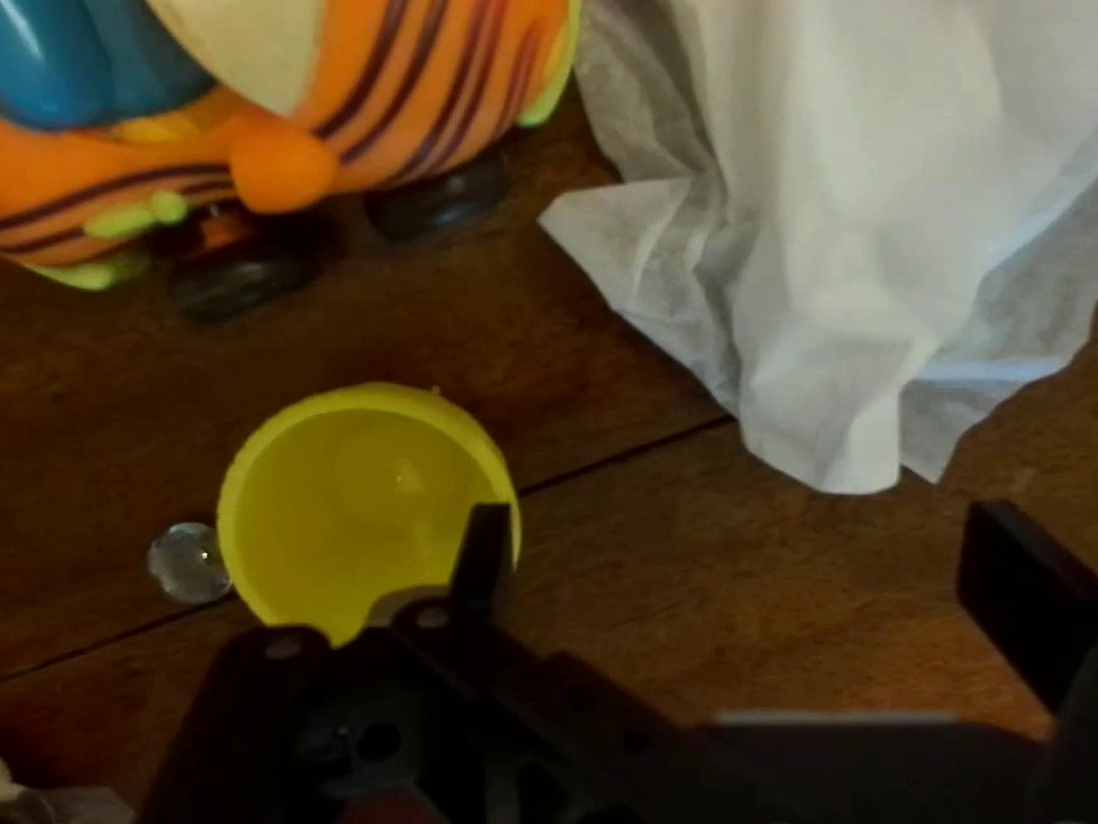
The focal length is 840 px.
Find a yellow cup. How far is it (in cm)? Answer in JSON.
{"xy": [348, 505], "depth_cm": 20.4}
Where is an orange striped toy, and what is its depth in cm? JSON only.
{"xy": [348, 115], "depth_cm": 12.4}
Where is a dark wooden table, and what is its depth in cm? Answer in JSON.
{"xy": [716, 618], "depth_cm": 21.9}
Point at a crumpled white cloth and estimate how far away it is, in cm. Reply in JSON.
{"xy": [852, 230], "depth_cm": 14.5}
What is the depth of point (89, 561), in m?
0.208
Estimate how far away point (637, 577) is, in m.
0.214
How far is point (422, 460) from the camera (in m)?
0.201
